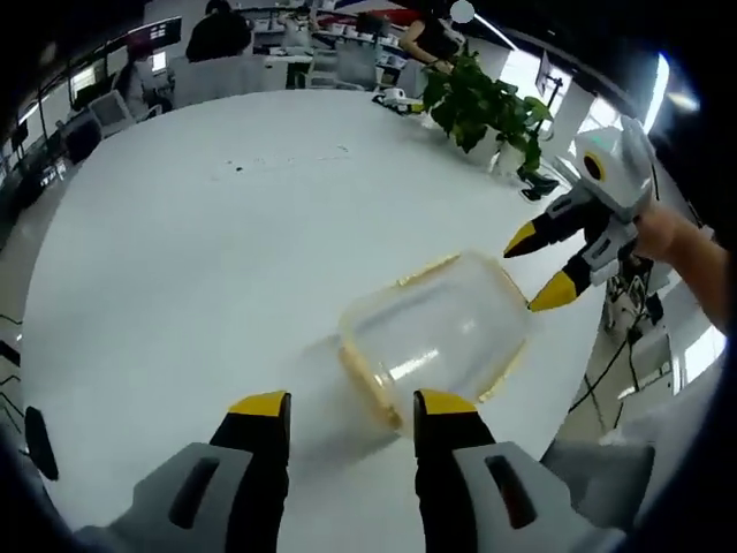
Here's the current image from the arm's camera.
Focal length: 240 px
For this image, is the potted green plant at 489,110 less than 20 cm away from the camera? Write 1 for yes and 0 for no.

0

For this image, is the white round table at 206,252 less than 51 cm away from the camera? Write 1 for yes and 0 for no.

1

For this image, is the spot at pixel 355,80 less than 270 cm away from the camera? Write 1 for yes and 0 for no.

1

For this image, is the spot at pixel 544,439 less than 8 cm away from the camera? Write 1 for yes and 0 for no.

0

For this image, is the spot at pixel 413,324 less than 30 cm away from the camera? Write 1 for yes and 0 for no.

1

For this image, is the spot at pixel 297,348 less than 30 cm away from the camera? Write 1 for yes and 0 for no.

1

